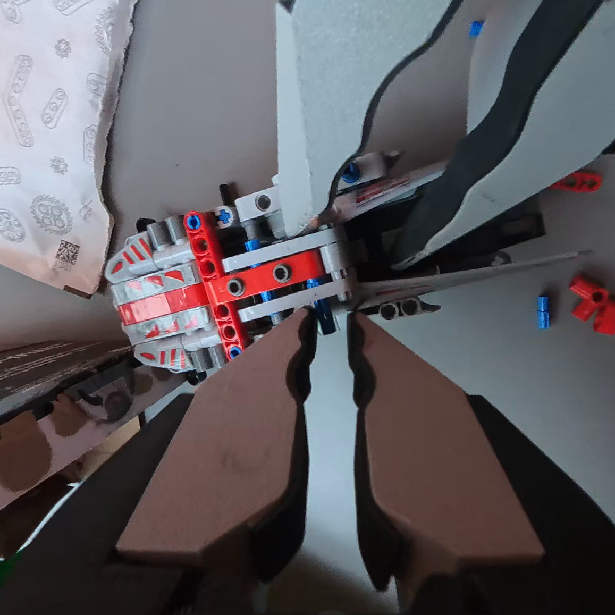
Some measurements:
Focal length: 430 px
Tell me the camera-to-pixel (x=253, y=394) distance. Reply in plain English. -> The distance from the camera to pixel (x=253, y=394) is 94 millimeters.
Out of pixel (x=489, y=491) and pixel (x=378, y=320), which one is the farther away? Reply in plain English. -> Comparing pixel (x=378, y=320) and pixel (x=489, y=491), the more distant object is pixel (x=378, y=320).
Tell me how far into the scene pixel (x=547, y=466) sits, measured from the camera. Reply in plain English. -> Pixel (x=547, y=466) has a depth from the camera of 73 millimeters.
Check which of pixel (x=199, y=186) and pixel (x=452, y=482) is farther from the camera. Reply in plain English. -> Out of pixel (x=199, y=186) and pixel (x=452, y=482), the one further from the camera is pixel (x=199, y=186).
